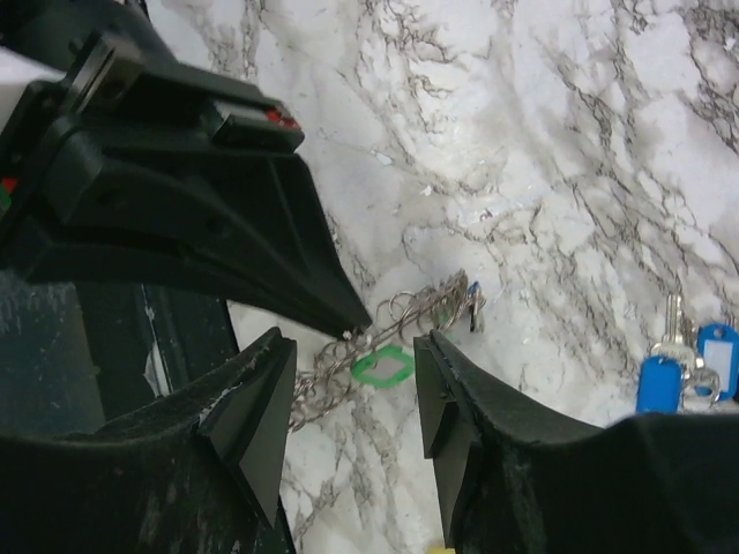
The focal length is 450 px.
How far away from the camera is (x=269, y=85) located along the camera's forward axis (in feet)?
1.195

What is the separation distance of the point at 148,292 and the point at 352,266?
172 mm

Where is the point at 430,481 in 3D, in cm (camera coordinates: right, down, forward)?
(4.0, 14.0, 31.3)

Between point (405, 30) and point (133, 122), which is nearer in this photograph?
point (133, 122)

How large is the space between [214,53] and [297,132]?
25.7cm

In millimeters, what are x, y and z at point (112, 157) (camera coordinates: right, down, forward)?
(-65, -31, 112)

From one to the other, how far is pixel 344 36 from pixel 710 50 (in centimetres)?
25.9

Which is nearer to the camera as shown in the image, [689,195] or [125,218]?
[125,218]

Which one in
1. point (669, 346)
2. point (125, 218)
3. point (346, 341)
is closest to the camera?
point (125, 218)

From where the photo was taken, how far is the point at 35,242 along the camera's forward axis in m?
0.119

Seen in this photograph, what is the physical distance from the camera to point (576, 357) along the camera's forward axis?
30.2cm

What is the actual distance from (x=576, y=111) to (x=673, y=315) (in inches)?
6.03

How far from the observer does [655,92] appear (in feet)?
1.006

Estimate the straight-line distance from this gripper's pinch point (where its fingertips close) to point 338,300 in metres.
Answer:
0.035

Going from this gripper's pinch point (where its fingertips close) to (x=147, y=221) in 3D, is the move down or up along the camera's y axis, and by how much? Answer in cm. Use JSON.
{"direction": "up", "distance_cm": 3.6}

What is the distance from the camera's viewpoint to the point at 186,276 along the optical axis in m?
0.153

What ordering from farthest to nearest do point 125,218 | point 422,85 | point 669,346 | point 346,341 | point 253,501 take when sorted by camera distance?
point 422,85 > point 669,346 > point 346,341 > point 125,218 > point 253,501

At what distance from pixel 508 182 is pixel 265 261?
0.726 ft

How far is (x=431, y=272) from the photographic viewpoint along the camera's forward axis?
326 millimetres

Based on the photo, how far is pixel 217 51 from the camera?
37.7 centimetres

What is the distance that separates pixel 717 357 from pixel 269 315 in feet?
0.996

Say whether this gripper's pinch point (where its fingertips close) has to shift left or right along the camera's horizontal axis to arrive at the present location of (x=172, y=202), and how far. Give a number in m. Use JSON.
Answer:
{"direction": "left", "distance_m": 0.051}

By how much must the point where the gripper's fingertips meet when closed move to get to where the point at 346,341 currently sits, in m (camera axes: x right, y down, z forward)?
(-0.005, 0.006, 0.042)

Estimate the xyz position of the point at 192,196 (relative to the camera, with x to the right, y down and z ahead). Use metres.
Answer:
(-0.052, -0.024, 0.129)

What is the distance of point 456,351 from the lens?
118mm

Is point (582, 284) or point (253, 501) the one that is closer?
point (253, 501)

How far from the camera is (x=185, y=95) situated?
14.1cm
